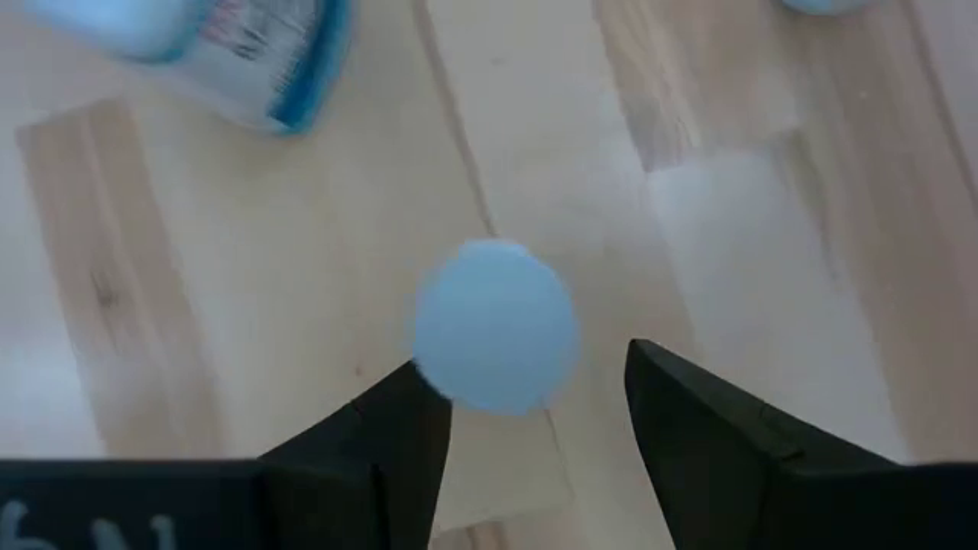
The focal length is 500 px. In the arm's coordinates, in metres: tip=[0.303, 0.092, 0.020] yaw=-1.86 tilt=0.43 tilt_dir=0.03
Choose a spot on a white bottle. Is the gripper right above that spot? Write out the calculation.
White bottle: at (246, 52)
Spot straight below the gripper: (545, 365)
Offset right in the image ≈ -0.063 m
Offset up in the image ≈ 0.067 m
Image right, in the arm's axes = (cos(yaw), sin(yaw)) = (cos(-1.86), sin(-1.86)) = (-0.285, -0.958)
Image up, in the arm's axes = (-sin(yaw), cos(yaw)) = (0.958, -0.285)
Move = offset right · image right + offset up · image up = -0.063 · (-0.285, -0.958) + 0.067 · (0.958, -0.285) = (0.082, 0.041) m
New position = tip + move = (0.303, 0.092) + (0.082, 0.041) = (0.385, 0.133) m
Length of the move = √(0.082² + 0.041²) = 0.092 m
Lined up (within 0.02 m)? 0.092 ≥ 0.02, so no
